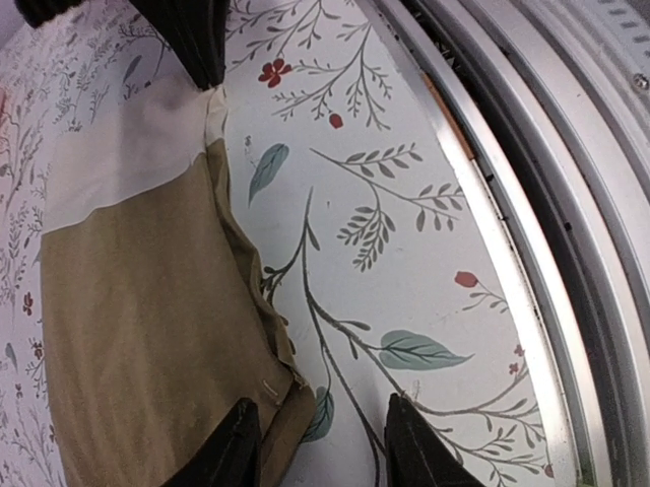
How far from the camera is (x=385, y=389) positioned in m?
0.12

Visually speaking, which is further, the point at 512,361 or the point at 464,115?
the point at 464,115

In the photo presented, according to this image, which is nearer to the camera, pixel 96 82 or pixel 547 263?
pixel 547 263

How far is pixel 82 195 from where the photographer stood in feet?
0.60

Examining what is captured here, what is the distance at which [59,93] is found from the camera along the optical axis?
23.3cm

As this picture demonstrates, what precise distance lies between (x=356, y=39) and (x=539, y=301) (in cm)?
15.6

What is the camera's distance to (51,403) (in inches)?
6.02

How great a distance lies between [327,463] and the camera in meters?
0.12

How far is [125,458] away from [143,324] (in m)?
0.08

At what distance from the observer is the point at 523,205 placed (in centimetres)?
13.6

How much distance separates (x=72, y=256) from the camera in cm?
17.2

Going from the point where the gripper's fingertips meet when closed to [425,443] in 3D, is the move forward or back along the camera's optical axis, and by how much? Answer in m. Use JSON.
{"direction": "back", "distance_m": 0.027}

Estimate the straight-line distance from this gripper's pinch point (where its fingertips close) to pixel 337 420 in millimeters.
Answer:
31

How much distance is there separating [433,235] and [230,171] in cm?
9.5

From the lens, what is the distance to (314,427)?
0.395 feet

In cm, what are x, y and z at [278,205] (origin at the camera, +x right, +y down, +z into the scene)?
(-1.8, -1.4, 14.6)

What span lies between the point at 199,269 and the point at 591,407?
0.612 feet

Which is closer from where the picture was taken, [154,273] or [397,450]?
[397,450]

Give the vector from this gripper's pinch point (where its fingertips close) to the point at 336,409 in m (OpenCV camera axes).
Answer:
(0.005, 0.013, 0.027)

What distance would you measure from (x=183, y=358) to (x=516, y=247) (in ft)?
0.52

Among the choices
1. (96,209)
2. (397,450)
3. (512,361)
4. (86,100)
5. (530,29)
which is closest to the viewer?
(397,450)

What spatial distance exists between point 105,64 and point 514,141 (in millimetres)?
296

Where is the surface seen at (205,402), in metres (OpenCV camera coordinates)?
(-0.050, 0.070, 0.132)

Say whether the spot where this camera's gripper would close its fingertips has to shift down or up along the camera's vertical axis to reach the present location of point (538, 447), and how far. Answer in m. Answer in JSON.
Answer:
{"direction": "down", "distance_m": 0.027}

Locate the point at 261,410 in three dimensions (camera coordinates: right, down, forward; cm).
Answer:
(-2.4, 6.7, 12.3)

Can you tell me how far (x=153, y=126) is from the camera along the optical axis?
180mm

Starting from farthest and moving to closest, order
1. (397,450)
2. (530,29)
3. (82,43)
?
(82,43)
(530,29)
(397,450)
